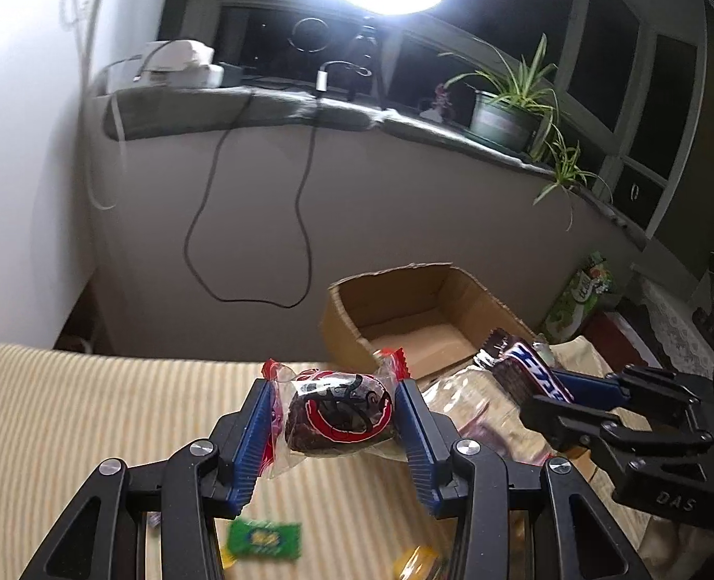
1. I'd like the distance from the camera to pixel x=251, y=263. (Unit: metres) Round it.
0.52m
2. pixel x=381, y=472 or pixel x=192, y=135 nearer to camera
pixel x=381, y=472
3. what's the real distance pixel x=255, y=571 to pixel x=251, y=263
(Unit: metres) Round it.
0.47m
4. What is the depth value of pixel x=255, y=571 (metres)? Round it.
0.13m
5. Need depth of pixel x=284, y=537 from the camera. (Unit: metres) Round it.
0.15m
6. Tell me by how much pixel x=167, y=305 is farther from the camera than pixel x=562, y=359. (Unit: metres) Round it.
0.16m
